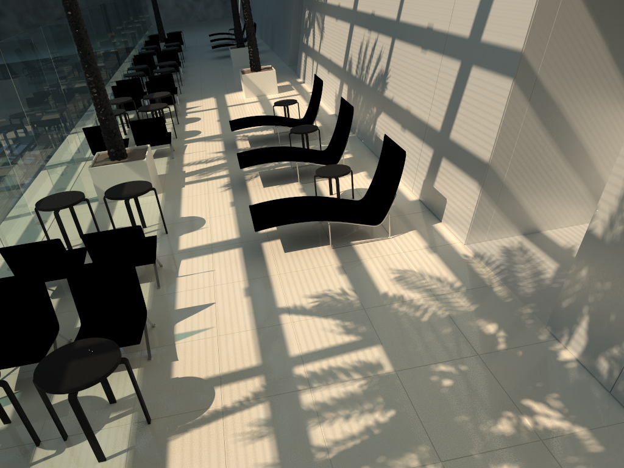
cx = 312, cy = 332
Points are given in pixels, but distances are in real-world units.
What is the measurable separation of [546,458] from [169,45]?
2412cm

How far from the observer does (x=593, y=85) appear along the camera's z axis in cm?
604

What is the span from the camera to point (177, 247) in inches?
304

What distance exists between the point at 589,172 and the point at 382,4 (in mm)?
5620

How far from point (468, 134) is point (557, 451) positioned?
173 inches

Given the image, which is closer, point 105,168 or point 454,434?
point 454,434

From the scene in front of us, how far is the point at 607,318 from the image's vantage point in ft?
14.8

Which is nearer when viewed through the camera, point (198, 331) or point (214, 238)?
point (198, 331)

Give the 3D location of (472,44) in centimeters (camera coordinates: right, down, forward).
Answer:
(202, -364, 669)

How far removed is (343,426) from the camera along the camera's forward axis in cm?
449

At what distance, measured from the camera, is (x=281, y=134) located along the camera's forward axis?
478 inches

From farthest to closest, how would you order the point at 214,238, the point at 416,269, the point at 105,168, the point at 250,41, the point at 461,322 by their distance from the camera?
the point at 250,41
the point at 105,168
the point at 214,238
the point at 416,269
the point at 461,322

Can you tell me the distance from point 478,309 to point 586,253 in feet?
4.09

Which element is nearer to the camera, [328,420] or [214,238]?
[328,420]

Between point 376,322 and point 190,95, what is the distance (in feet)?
46.8

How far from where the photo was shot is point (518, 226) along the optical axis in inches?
272

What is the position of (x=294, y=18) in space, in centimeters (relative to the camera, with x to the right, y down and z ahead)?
(-64, -1120, 1893)

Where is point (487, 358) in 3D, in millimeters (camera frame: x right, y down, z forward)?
(1665, 238, 5031)

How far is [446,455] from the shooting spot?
4.13 m

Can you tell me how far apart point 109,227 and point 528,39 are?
648 cm

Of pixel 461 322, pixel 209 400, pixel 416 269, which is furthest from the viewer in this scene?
pixel 416 269

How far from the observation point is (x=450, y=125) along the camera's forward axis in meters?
7.27

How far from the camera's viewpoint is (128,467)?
4.36m
